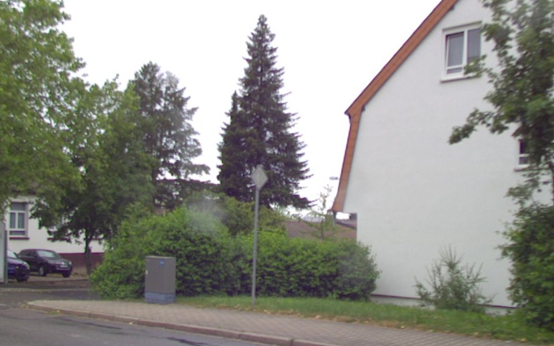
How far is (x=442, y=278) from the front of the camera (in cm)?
1615

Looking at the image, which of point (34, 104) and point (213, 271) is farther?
point (34, 104)

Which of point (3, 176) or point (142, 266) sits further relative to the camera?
point (3, 176)

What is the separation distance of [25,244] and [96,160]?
69.6 feet

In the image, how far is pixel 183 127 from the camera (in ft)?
180

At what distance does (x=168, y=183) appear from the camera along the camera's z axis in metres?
52.4

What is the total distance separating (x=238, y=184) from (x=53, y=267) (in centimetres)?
1337

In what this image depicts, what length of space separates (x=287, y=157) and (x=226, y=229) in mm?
27603

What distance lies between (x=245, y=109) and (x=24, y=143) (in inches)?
859

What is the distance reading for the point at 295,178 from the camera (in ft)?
151

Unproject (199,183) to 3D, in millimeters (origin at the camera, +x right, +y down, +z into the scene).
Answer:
(-6677, 888, 53318)

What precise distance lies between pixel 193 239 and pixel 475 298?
7.72 metres

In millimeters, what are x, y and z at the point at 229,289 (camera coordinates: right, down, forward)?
(-1329, 3132, 17094)

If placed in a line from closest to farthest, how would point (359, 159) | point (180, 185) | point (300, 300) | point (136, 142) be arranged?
point (300, 300) → point (359, 159) → point (136, 142) → point (180, 185)

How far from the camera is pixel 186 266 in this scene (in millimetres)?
16036

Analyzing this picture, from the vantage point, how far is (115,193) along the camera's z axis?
83.0 feet

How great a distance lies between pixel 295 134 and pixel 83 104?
949 inches

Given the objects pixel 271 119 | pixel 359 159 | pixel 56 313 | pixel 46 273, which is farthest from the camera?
pixel 271 119

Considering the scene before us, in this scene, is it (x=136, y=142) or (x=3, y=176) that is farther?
(x=136, y=142)

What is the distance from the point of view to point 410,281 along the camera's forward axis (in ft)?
62.5

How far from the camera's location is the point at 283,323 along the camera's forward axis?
1100 centimetres

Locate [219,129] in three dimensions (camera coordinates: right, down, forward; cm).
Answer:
(-431, -315, 4685)

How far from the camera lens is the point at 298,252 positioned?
18084 mm
